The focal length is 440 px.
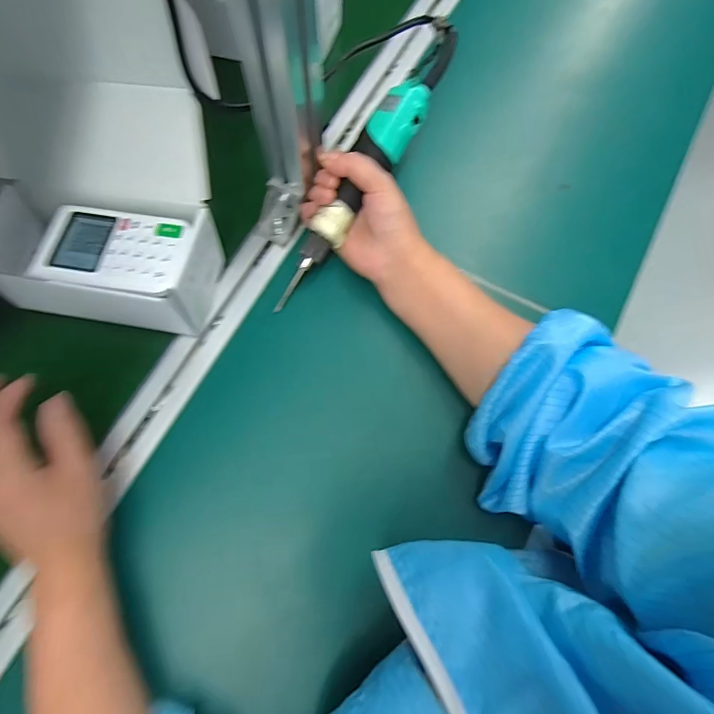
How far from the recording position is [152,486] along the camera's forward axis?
354 millimetres

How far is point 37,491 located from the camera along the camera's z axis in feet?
0.939

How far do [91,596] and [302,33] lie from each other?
0.408m

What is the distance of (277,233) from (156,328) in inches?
5.76

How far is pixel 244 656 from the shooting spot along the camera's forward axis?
0.346 metres

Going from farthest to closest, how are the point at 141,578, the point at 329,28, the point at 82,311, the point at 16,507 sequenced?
1. the point at 329,28
2. the point at 82,311
3. the point at 141,578
4. the point at 16,507

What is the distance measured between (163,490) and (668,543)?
33.5 cm

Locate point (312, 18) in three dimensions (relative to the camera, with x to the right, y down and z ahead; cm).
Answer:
(-2.9, -21.4, 27.1)

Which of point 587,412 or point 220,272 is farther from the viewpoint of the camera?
point 220,272

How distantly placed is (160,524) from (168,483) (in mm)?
32

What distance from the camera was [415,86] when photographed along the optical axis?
37.3cm

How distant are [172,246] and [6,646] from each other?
36.1cm

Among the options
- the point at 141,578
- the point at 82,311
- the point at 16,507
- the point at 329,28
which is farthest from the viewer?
the point at 329,28

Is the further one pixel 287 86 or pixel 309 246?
pixel 309 246

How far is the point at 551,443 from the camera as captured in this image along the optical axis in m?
0.309

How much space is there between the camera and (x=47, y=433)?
299 mm

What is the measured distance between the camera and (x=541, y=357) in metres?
0.311

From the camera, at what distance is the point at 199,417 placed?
1.248 ft

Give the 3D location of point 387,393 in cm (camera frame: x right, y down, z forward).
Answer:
(2.6, 3.3, 41.4)

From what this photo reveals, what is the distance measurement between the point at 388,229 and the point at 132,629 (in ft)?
1.194

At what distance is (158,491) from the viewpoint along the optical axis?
35.4cm

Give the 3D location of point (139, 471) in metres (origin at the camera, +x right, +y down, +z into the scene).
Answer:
(-0.187, 0.098, 0.362)

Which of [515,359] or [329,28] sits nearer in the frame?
[515,359]
